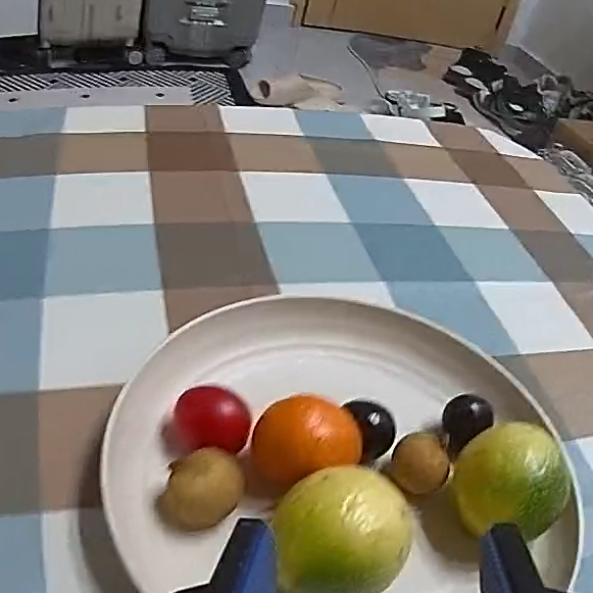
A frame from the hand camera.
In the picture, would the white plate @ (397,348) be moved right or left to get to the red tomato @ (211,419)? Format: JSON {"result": "left"}
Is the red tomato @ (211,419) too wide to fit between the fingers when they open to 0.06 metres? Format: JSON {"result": false}
